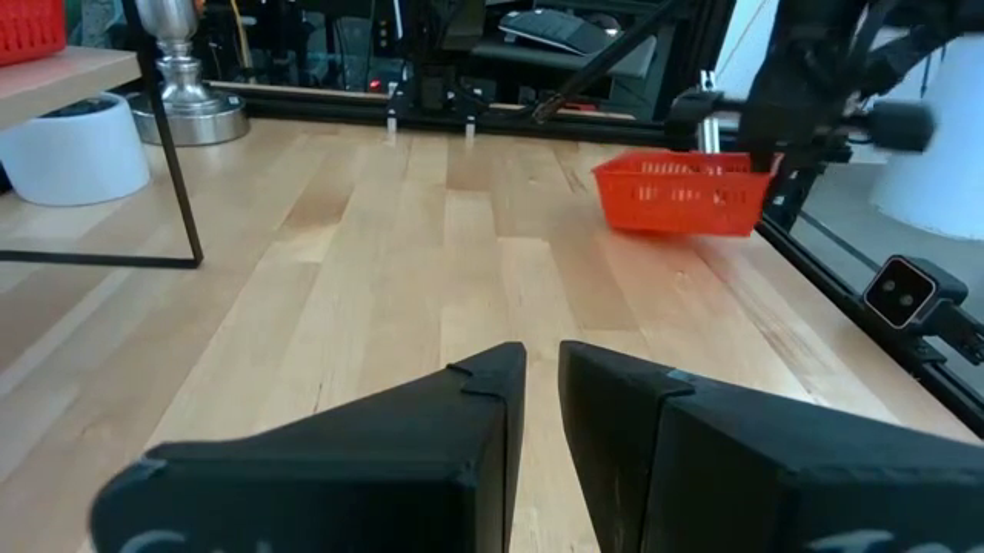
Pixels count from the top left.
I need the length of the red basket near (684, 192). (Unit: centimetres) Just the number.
13.9
